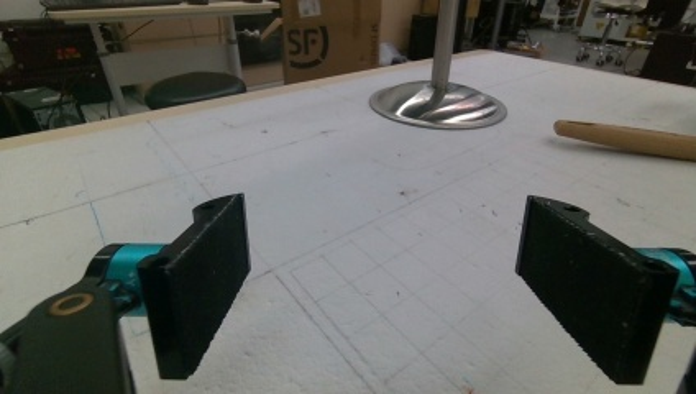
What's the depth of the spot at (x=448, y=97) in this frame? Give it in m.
Approximately 0.388 metres.
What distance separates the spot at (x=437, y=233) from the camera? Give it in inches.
Around 8.2 inches.
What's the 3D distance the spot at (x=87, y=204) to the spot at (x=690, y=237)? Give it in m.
Somewhere around 0.374 metres.
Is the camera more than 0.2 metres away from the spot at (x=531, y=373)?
nope
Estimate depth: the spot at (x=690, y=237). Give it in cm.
Somewhere near 20.8 centimetres.
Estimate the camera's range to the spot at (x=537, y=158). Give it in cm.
29.2 centimetres, roughly.
